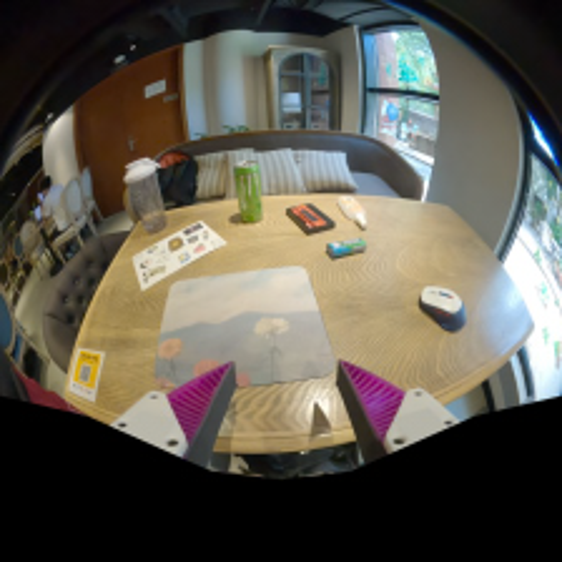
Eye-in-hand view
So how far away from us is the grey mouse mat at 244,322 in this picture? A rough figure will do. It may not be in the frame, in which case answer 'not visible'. around 33 cm
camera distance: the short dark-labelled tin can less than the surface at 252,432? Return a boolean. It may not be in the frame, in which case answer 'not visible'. not visible
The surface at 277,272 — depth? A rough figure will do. around 40 cm
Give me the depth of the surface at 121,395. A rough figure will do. around 23 cm
